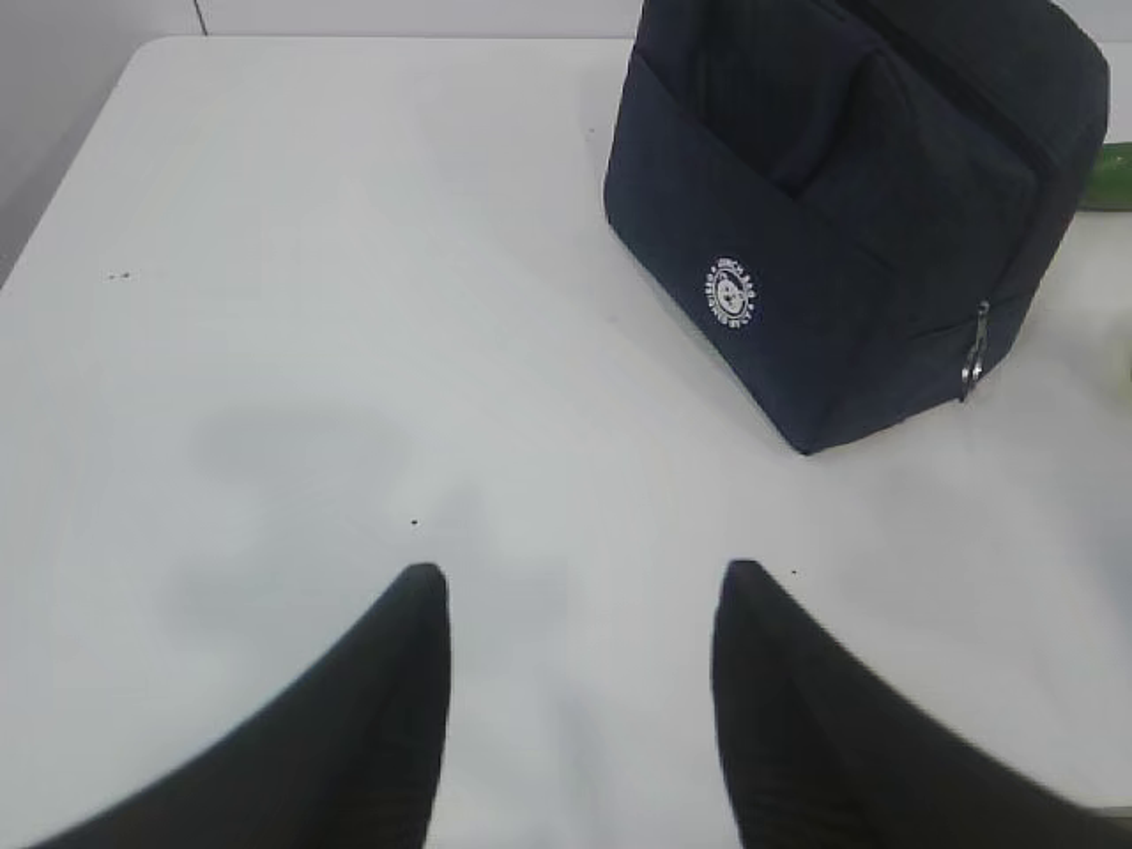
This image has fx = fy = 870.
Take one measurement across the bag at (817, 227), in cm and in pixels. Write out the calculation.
Actual span ≈ 23.6 cm
Edge pixels: (614, 227), (1067, 227)
Apparent span = 1067 - 614 = 453 px
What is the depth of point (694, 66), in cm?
41.2
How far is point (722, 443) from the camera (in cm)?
43.8
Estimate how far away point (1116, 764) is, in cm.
34.7
